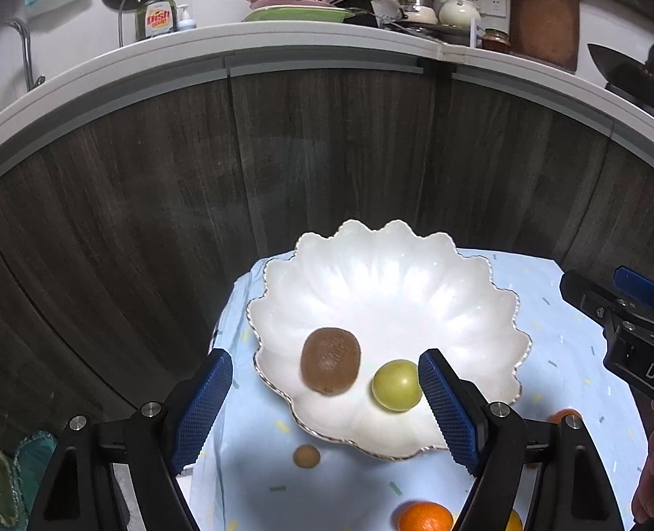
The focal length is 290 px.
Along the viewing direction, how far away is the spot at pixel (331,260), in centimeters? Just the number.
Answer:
35.0
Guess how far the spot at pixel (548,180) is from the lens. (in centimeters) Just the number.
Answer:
38.8
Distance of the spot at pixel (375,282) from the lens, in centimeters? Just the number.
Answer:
36.2
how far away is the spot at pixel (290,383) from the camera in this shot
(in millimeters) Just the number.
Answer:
232
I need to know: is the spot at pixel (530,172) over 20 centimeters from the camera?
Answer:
yes
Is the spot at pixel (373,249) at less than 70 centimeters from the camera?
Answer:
yes
